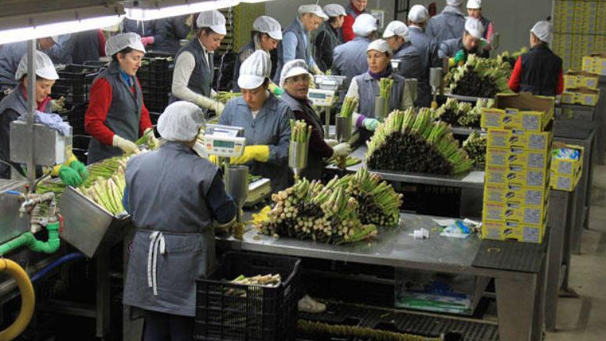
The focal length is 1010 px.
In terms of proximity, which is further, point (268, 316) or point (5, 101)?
point (5, 101)

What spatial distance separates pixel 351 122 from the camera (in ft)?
23.8

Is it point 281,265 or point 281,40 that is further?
point 281,40

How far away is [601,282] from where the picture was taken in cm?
792

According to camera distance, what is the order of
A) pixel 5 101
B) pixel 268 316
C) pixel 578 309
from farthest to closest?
pixel 578 309 → pixel 5 101 → pixel 268 316

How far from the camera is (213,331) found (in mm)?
4602

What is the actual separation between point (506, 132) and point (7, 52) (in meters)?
4.98

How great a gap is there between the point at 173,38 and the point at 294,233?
7.27m

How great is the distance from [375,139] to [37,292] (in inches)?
95.9

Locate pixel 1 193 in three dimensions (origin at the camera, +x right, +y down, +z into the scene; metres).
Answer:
(-1.38, 0.10, 4.59)

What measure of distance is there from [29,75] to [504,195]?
245 cm

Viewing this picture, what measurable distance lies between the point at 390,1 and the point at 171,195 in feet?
41.8

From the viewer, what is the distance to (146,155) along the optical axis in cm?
481

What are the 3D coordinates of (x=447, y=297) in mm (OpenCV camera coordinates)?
(766, 675, 5378)

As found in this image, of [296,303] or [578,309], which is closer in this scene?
[296,303]

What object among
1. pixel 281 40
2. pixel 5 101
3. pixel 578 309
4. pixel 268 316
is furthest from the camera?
pixel 281 40

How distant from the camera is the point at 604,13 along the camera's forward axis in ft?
49.7

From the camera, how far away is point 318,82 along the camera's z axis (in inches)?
303

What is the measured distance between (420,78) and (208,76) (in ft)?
10.6

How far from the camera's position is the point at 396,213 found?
552cm

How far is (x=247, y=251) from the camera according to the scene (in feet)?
16.9

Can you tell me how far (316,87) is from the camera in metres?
8.40

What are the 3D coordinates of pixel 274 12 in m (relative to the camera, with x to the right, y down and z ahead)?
(-0.48, -2.63, 16.82)
